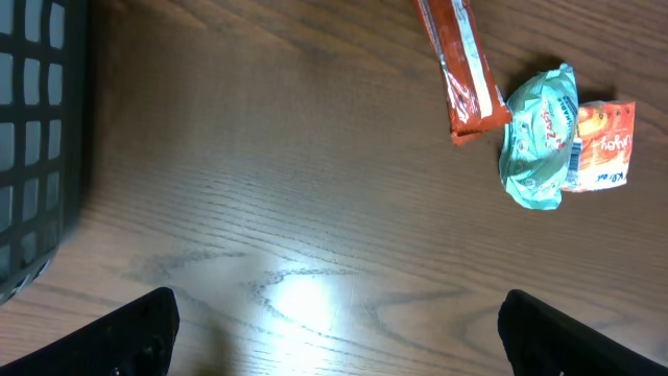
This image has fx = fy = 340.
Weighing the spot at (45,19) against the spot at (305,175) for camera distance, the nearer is the spot at (45,19).
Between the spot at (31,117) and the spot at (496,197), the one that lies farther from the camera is the spot at (496,197).
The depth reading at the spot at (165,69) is 27.3 cm.
